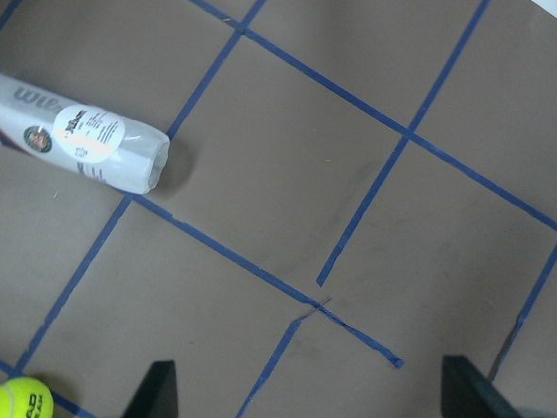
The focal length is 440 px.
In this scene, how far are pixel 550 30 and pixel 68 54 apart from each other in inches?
23.63

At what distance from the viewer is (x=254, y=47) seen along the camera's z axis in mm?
529

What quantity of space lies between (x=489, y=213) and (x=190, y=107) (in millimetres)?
387

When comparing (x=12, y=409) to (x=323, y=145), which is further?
(x=323, y=145)

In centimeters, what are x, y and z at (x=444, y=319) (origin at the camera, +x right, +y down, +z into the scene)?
(20.1, 13.4, 52.8)

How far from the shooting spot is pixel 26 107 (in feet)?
1.421

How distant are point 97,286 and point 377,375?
0.343 metres

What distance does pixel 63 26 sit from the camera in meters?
0.512

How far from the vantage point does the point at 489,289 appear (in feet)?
1.753

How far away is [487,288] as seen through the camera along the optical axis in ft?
1.752

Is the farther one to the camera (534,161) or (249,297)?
(534,161)

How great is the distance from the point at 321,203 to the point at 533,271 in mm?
277

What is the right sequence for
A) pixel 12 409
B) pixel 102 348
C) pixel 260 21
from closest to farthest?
pixel 12 409
pixel 102 348
pixel 260 21

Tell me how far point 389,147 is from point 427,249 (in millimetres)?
131

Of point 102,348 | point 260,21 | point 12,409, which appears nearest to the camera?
point 12,409

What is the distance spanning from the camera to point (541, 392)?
531 millimetres

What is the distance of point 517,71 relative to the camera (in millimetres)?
553

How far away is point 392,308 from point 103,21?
487mm

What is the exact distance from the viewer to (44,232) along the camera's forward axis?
0.497m

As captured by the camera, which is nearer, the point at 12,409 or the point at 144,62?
the point at 12,409

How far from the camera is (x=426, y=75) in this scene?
1.784 feet

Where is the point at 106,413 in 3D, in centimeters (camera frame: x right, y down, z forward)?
(-19.6, 23.3, 49.1)

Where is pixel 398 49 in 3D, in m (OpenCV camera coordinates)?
(0.149, -0.198, 0.543)
